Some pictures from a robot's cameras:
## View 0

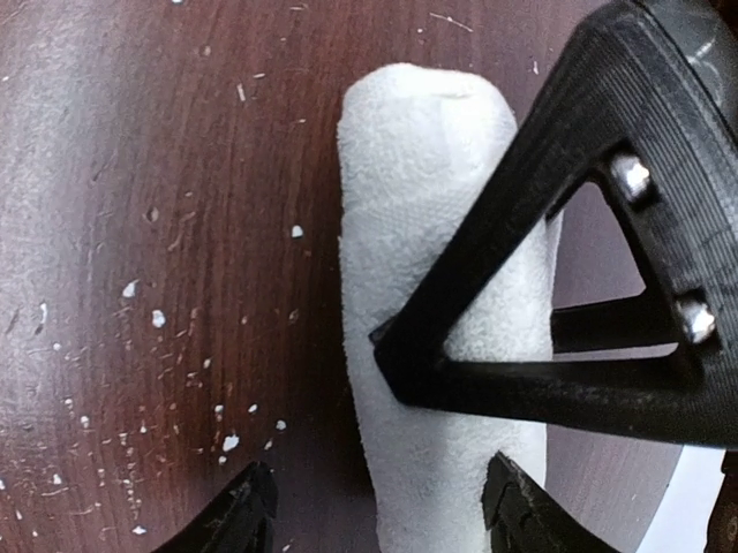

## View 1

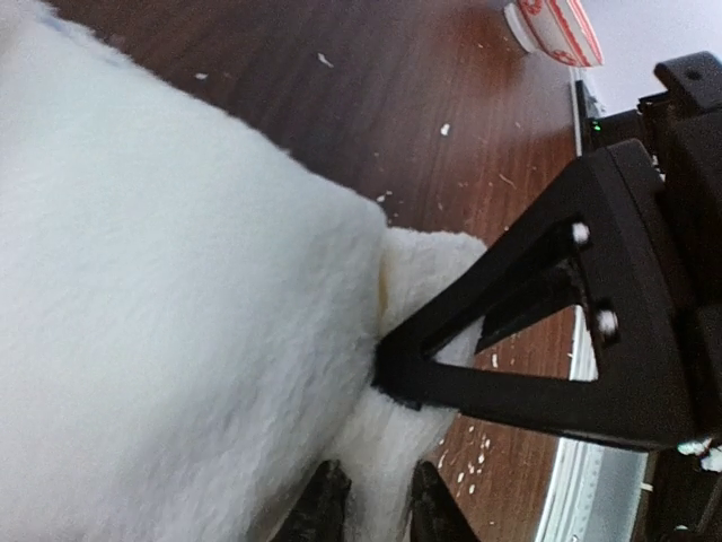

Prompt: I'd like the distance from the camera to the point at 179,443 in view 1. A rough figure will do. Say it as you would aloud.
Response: Six centimetres

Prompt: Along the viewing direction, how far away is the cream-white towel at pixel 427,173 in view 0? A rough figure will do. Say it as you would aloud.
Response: Seven centimetres

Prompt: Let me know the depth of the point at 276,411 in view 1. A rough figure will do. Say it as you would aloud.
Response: Seven centimetres

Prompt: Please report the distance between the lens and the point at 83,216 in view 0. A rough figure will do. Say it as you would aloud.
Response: Seven centimetres

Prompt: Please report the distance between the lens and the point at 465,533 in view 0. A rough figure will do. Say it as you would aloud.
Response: Nine centimetres

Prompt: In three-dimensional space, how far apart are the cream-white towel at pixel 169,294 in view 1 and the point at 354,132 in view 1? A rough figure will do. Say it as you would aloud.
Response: Nine centimetres

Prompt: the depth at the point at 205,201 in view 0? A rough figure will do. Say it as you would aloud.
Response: Nine centimetres

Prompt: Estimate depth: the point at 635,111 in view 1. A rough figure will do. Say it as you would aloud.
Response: Thirty-one centimetres

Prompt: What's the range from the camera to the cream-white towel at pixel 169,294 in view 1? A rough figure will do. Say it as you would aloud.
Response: Six centimetres

